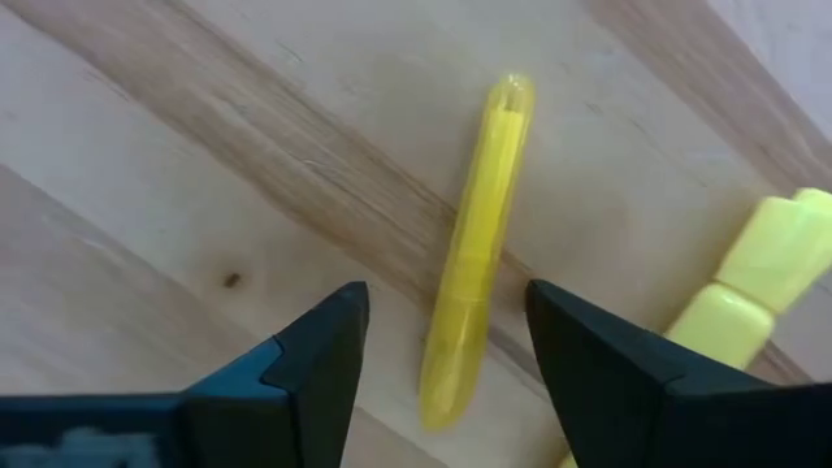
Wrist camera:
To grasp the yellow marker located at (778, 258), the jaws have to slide right.
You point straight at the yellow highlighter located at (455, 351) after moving 0.0 inches right and 0.4 inches down.
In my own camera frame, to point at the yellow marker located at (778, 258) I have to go up.
